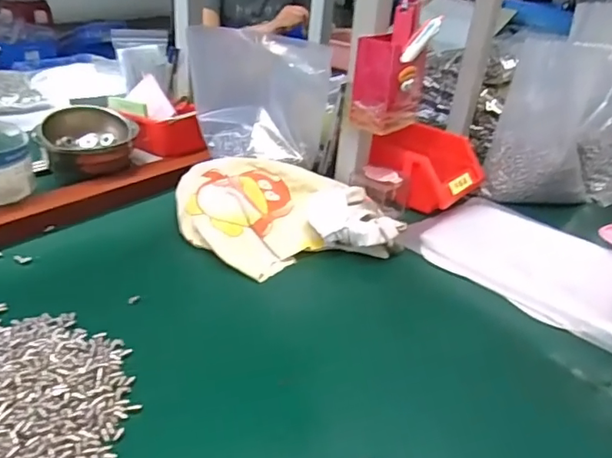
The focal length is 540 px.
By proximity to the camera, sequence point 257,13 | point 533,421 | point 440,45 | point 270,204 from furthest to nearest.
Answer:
point 440,45 > point 257,13 > point 270,204 > point 533,421

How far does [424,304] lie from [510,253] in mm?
122

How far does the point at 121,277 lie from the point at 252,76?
0.958ft

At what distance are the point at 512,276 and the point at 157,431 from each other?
1.278 feet

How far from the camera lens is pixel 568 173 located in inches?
29.77

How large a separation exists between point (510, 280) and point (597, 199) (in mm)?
315

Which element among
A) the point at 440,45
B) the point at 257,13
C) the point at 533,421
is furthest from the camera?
the point at 440,45

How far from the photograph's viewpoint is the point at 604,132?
31.51 inches

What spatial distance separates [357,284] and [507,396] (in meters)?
0.185

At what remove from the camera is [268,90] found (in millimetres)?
671

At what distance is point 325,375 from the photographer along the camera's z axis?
0.562 meters

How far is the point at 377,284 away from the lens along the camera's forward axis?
1.948ft

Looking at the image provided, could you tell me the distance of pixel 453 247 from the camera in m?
0.632

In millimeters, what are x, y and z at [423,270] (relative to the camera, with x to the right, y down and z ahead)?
(129, 46, 594)

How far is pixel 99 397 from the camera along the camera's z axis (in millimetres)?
402

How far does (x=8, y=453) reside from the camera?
0.353 metres

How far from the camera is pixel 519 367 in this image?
1.747ft

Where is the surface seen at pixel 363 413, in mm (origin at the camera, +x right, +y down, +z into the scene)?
(59, 189, 556)

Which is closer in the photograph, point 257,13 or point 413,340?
point 413,340

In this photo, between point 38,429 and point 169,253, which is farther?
point 169,253

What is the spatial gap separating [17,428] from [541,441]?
0.441m

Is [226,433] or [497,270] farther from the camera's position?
[497,270]

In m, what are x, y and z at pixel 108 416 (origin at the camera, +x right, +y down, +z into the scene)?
(-0.142, 0.135, 0.390)
